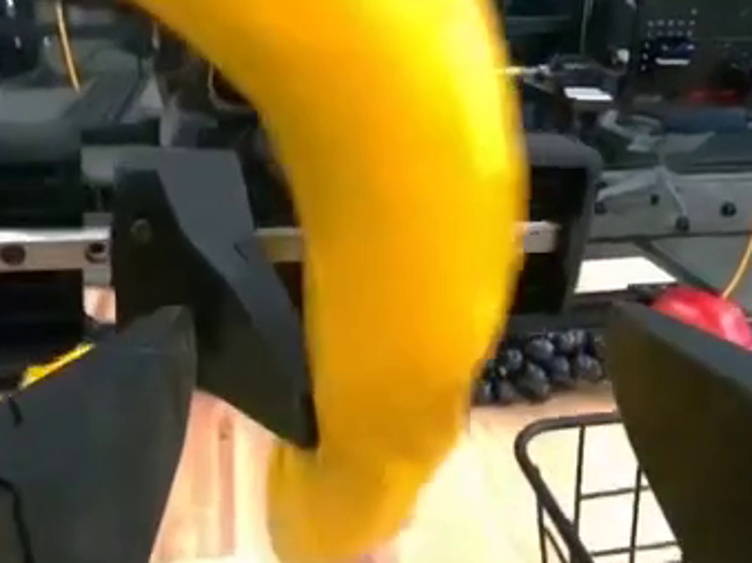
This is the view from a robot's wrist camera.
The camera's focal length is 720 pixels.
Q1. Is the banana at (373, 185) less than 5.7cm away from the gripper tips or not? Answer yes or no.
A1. Yes.

